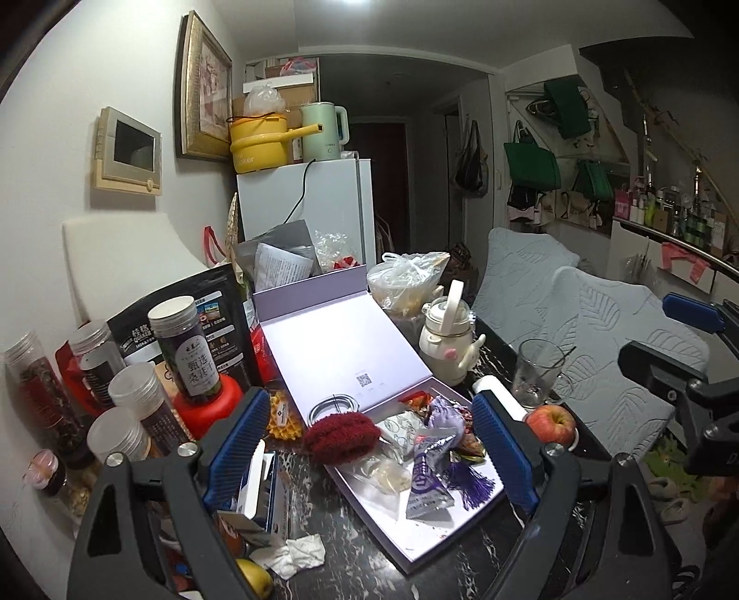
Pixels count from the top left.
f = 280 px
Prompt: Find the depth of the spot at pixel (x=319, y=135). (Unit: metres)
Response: 0.903

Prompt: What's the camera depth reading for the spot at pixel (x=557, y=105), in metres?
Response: 1.345

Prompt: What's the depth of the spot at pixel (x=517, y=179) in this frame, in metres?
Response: 1.581

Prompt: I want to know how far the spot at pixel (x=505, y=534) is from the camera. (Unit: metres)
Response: 0.242

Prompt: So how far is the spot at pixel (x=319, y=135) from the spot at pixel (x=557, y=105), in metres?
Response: 1.905

